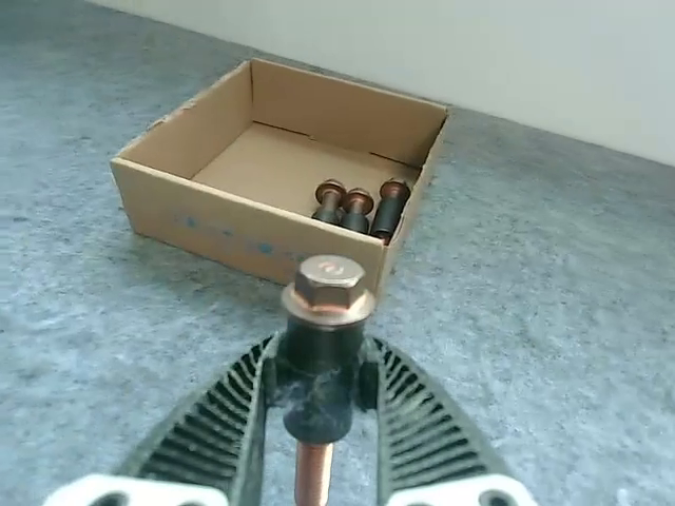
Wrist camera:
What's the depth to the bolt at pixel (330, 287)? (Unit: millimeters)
101
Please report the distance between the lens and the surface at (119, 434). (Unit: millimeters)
200
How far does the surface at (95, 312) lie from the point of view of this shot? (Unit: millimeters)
243
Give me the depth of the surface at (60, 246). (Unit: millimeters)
273
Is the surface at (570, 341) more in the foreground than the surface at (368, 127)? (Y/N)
Y
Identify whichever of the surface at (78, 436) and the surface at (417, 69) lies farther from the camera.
surface at (417, 69)
